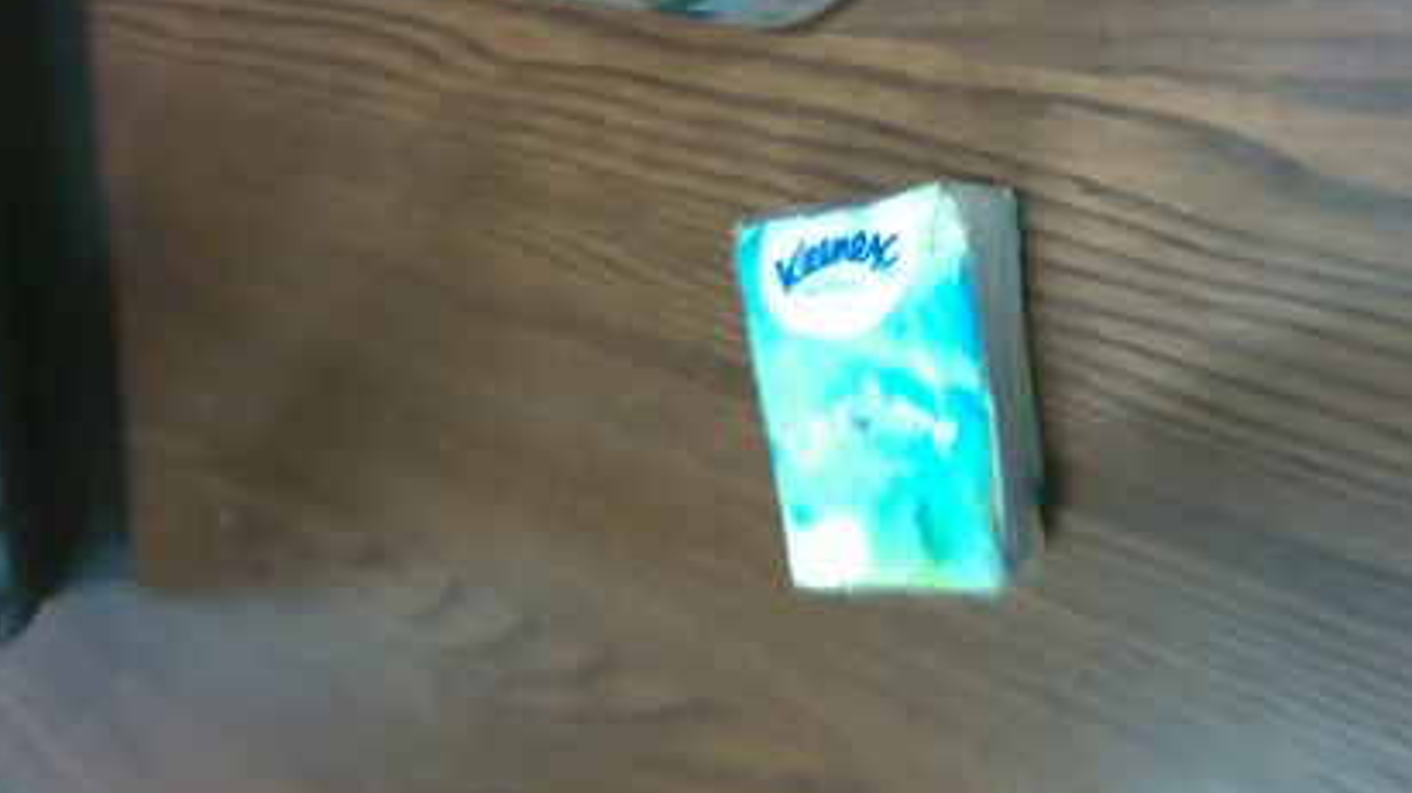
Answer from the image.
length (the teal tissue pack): 73 millimeters.
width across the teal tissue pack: 52 millimeters.
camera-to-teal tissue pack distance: 200 millimeters.
